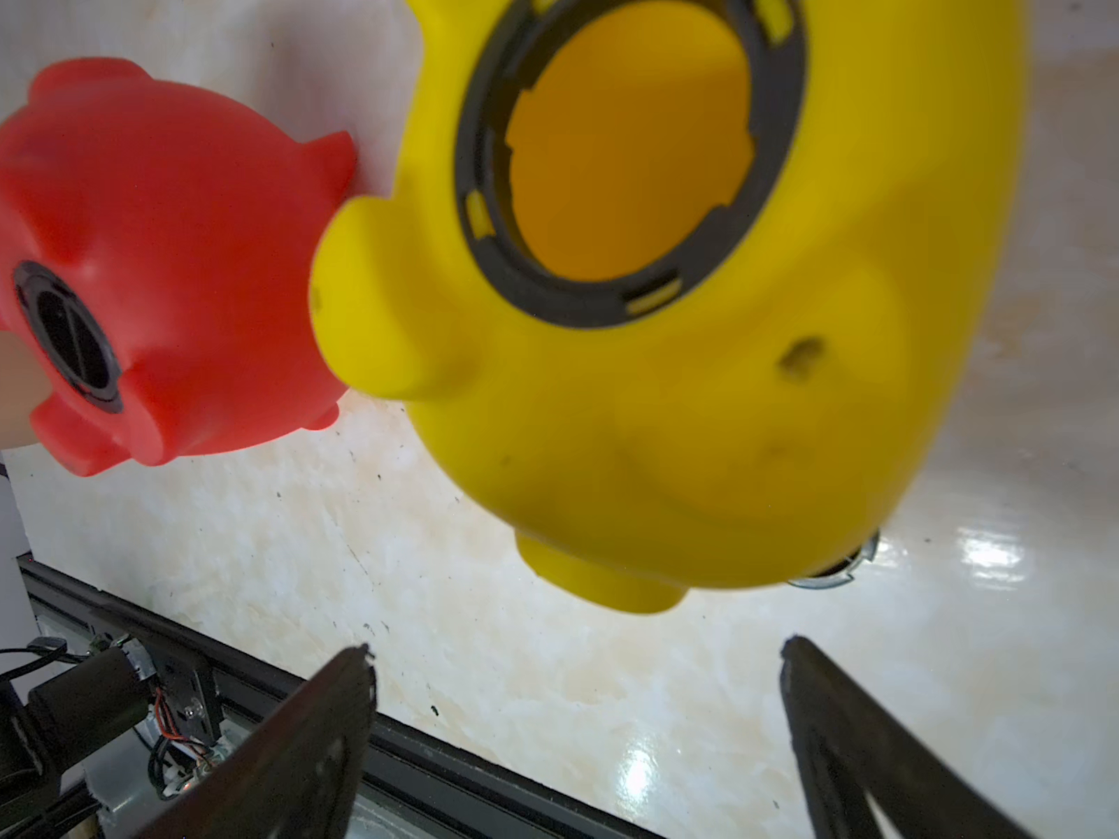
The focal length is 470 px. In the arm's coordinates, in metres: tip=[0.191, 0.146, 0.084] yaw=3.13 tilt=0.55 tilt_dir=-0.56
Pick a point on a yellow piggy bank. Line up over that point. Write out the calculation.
Yellow piggy bank: pixel (659, 287)
Spot straight below the gripper: (683, 520)
Gap right in the image: about 0.019 m (measured in the arm's xy plane; from this camera angle, the point appears left of the landing spot)
Gap up in the image: about 0.070 m
Image right, in the arm's axes = (cos(yaw), sin(yaw)) = (cos(3.13), sin(3.13)) = (-1.000, 0.012)
Image up, in the arm's axes = (-sin(yaw), cos(yaw)) = (-0.012, -1.000)
Move = gap right * image right + gap up * image up = 0.019 * (-1.000, 0.012) + 0.070 * (-0.012, -1.000) = (-0.020, -0.070) m
New position = tip + move = (0.191, 0.146) + (-0.020, -0.070) = (0.171, 0.076) m
Length of the move = sqrt((-0.020)^2 + (-0.070)^2) = 0.073 m
Already lined up (within 0.02 m)? 0.073 >= 0.02, so no
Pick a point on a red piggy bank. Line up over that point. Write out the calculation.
Red piggy bank: pixel (152, 208)
Spot straight below the gripper: (683, 520)
Gap right in the image: about -0.123 m
Gap up in the image: about 0.092 m
Image right, in the arm's axes = (cos(yaw), sin(yaw)) = (cos(3.13), sin(3.13)) = (-1.000, 0.012)
Image up, in the arm's axes = (-sin(yaw), cos(yaw)) = (-0.012, -1.000)
Move = gap right * image right + gap up * image up = -0.123 * (-1.000, 0.012) + 0.092 * (-0.012, -1.000) = (0.122, -0.093) m
New position = tip + move = (0.191, 0.146) + (0.122, -0.093) = (0.313, 0.053) m
Length of the move = sqrt(0.122^2 + (-0.093)^2) = 0.153 m
Already lined up (within 0.02 m)? 0.153 >= 0.02, so no
